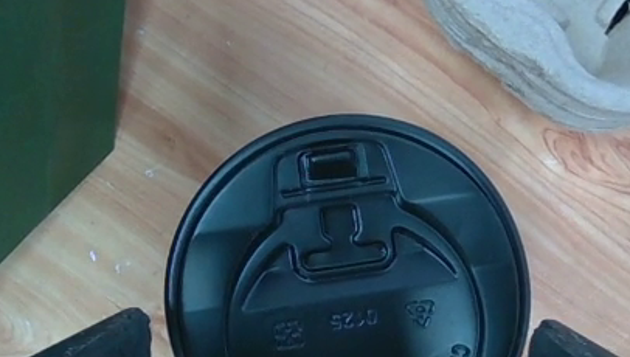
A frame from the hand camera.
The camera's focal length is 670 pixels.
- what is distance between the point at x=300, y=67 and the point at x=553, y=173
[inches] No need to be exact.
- 4 inches
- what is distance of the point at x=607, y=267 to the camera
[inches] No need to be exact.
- 10 inches
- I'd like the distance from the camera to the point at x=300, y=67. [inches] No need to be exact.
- 11 inches
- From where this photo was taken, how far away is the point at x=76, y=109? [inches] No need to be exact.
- 9 inches
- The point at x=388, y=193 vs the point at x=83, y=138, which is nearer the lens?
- The point at x=388, y=193
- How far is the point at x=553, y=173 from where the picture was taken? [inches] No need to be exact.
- 11 inches
